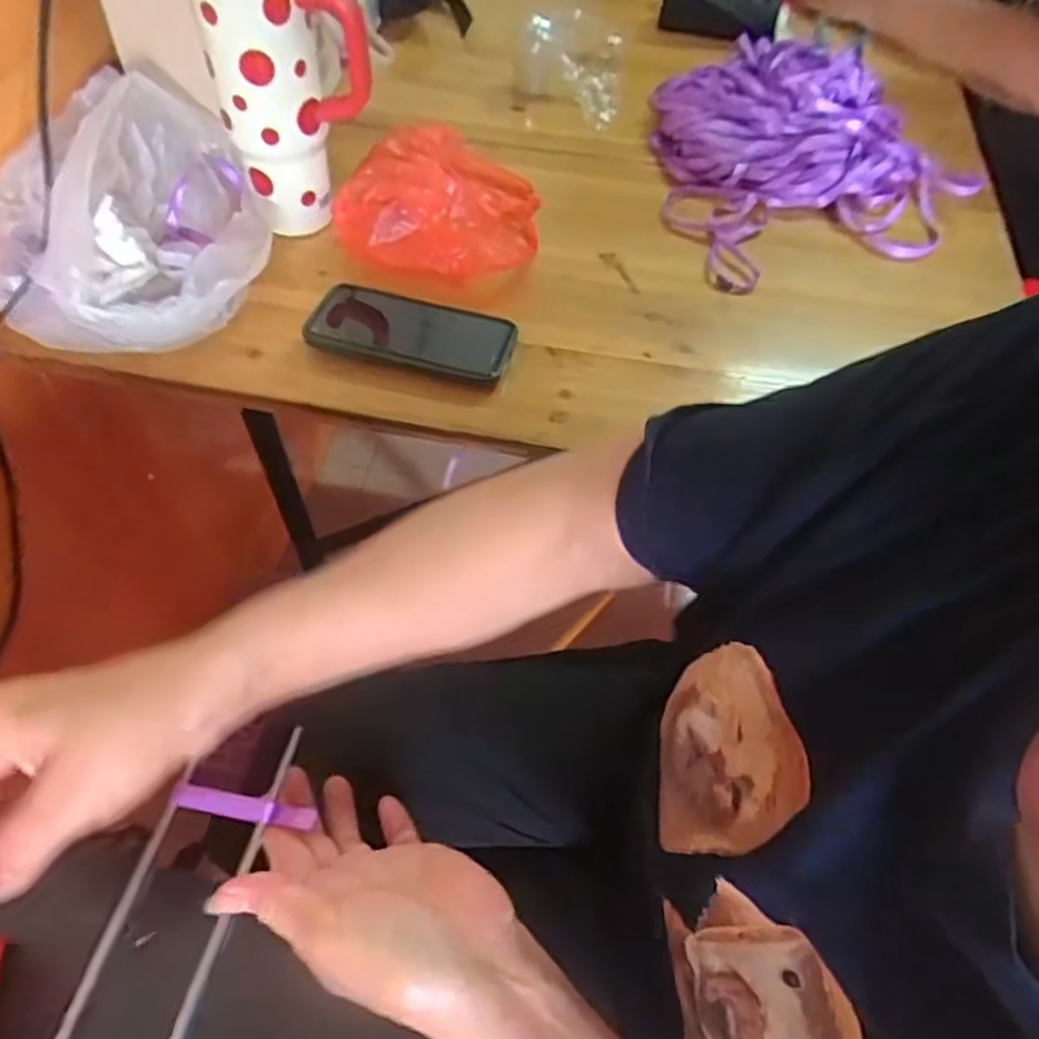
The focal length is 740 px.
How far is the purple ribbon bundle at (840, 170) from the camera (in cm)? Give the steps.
Edge pixels: (664, 176), (980, 178)
Physical size ≈ 31.8 cm
Size in pixels = √((980 − 664)² + (178 − 176)²) = 316 px
Depth = focal length × physical size / size in pixels = 740 × 31.8 / 316 = 74.5 cm
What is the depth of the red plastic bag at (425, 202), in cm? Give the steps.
Edge pixels: (333, 203), (540, 202)
Physical size ≈ 18.9 cm
Size in pixels = √((540 − 333)² + (203 − 202)²) = 207 px
Depth = focal length × physical size / size in pixels = 740 × 18.9 / 207 = 67.6 cm
